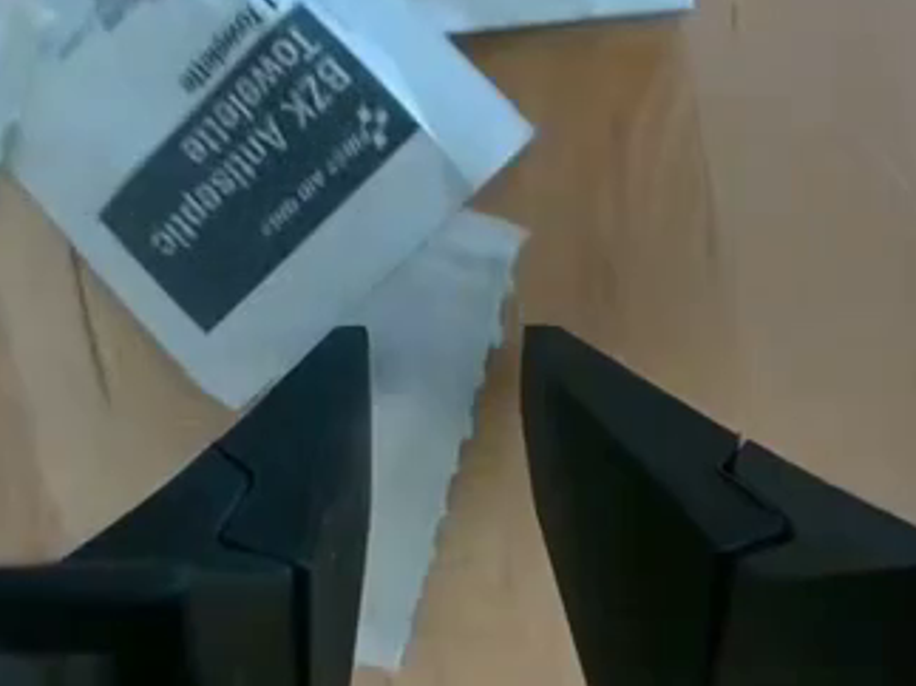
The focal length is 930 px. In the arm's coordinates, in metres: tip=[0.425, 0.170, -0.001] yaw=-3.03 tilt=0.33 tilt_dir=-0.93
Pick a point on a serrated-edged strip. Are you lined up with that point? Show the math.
Serrated-edged strip: at (435, 293)
Where the gripper would land: (470, 370)
Offset right in the picture: about -0.004 m
Offset up in the picture: about 0.010 m
Picture right, in the arm's axes = (cos(yaw), sin(yaw)) = (cos(-3.03), sin(-3.03)) = (-0.994, -0.111)
Picture up, in the arm's axes = (-sin(yaw), cos(yaw)) = (0.111, -0.994)
Move = offset right * picture right + offset up * picture up = -0.004 * (-0.994, -0.111) + 0.010 * (0.111, -0.994) = (0.005, -0.009) m
New position = tip + move = (0.425, 0.170) + (0.005, -0.009) = (0.430, 0.161) m
Distance to move = sqrt(0.005^2 + (-0.009)^2) = 0.010 m
Lined up (within 0.02 m)? 0.010 < 0.02, so yes
